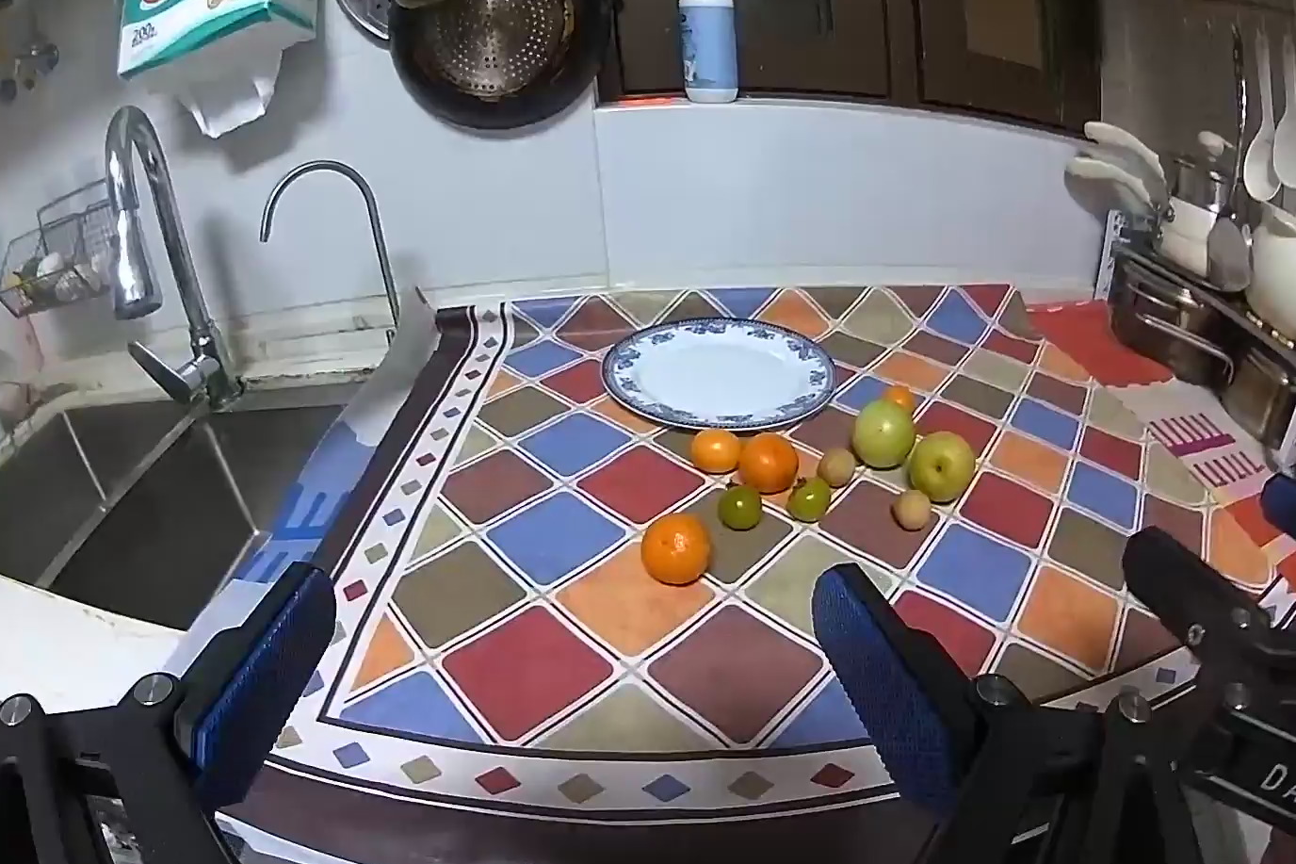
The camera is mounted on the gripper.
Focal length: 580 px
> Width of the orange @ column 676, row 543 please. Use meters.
About 0.039 m.
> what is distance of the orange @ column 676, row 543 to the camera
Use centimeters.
Its depth is about 31.3 cm.
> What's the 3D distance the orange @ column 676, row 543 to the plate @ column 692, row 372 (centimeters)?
The distance is about 25.8 cm.
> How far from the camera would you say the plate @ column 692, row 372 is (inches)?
Roughly 21.3 in.
